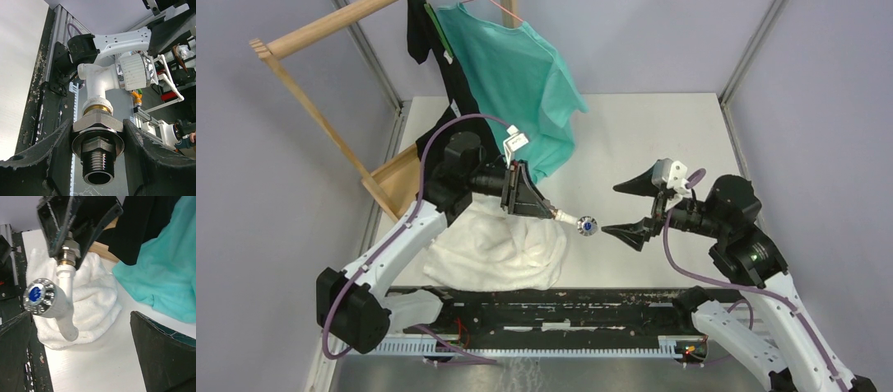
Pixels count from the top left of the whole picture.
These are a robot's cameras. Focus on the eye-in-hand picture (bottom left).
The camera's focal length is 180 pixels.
Input: Please find the distance between the white spout at (63, 302) and the gripper's fingertips. Round it.
Output: 0.04 meters from the fingertips.
